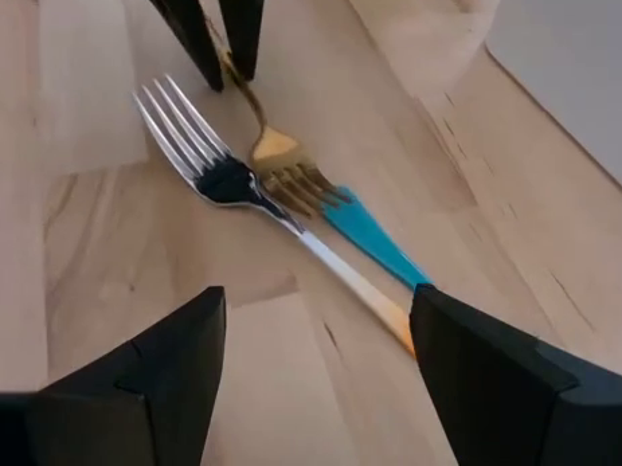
If an object at the centre and the silver fork at [214, 172] were listed from left to right, would the silver fork at [214, 172] be listed before or after the centre object?
before
If this photo were flipped horizontally, would the silver fork at [214, 172] appear on the left or right side of the gripper?
right
